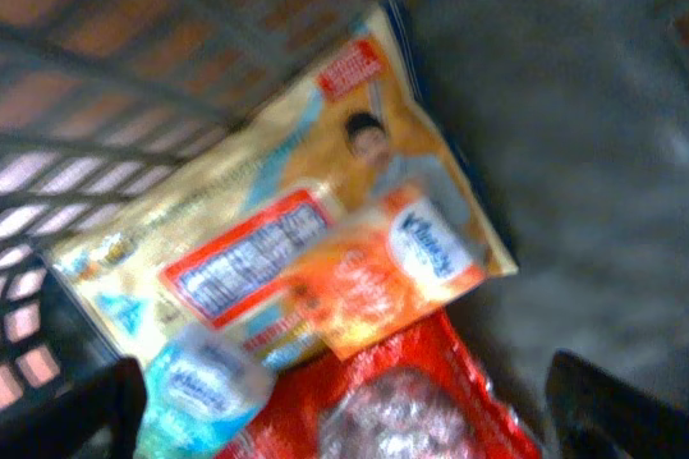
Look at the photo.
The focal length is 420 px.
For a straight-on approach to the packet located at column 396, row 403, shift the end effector 22mm right and 80mm down.
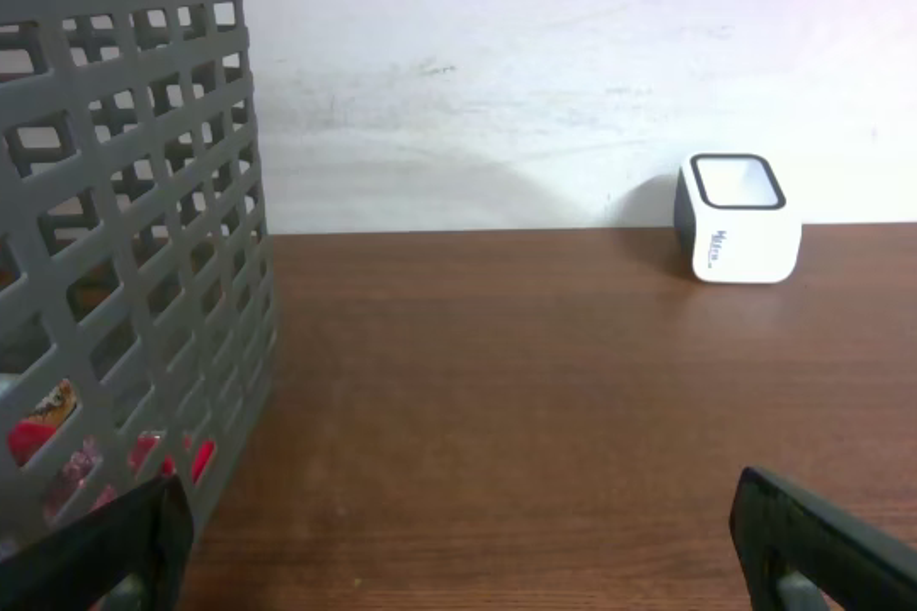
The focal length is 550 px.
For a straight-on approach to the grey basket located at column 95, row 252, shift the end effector 114mm left and 13mm up.
